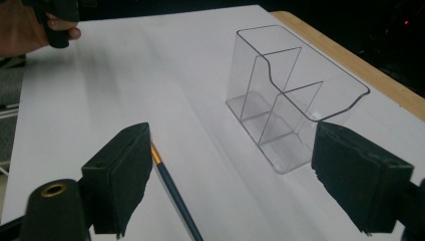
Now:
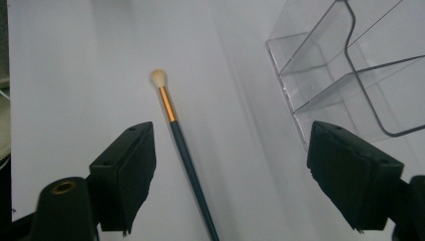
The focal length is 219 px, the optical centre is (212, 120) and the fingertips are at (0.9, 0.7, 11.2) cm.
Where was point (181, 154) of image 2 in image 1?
[168, 187]
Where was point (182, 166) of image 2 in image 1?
[169, 196]
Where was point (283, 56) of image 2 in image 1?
[239, 107]
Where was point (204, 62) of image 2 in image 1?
[179, 119]
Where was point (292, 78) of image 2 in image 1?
[251, 122]
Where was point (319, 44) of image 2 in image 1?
[260, 93]
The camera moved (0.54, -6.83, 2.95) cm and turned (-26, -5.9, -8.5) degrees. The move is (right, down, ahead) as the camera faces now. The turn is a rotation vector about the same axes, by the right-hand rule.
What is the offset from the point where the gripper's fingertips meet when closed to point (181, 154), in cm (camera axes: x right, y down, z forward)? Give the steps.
Match in image 1: (168, 187)
Lens distortion: small
Corrected for the turn = (168, 187) rotated by (26, 5.9, 8.5) degrees = (191, 80)
Disparity in y = 80 - 154 = -74 px
Pixels from centre = 80 - 120 = -40 px
Depth = (focal length * move down - pixels from centre * move ahead) / disparity = (219 * (-6.83) - (-40) * 2.95) / (-74) = (-1495.77 - (-118)) / (-74) = -1377.77 / (-74) = 18.6 cm
Right of the camera = (x - centre x) * depth / focal length = (181 - 212) * 18.6 / 219 = -2.6 cm
Down from the camera = (y - centre y) * depth / focal length = (154 - 120) * 18.6 / 219 = 2.9 cm
Offset = (right, down, depth) - fingertips = (-2.6, 2.9, 18.6) - (0.9, 0.7, 11.2) = (-3.5, 2.2, 7.4) cm
Between the fingers? no
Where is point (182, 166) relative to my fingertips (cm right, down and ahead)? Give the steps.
Match in image 1: (169, 196)
Lens distortion: small
Corrected for the turn = (169, 196) rotated by (26, 5.9, 8.5) degrees = (191, 88)
Disparity in y = 88 - 166 = -78 px
Pixels from centre = 88 - 120 = -32 px
Depth = (focal length * move down - pixels from centre * move ahead) / disparity = (219 * (-6.83) - (-32) * 2.95) / (-78) = (-1495.77 - (-94.4)) / (-78) = -1401.37 / (-78) = 18.0 cm
Right of the camera = (x - centre x) * depth / focal length = (182 - 212) * 18.0 / 219 = -2.5 cm
Down from the camera = (y - centre y) * depth / focal length = (166 - 120) * 18.0 / 219 = 3.8 cm
Offset = (right, down, depth) - fingertips = (-2.5, 3.8, 18.0) - (0.9, 0.7, 11.2) = (-3.4, 3.1, 6.8) cm
Between the fingers? no
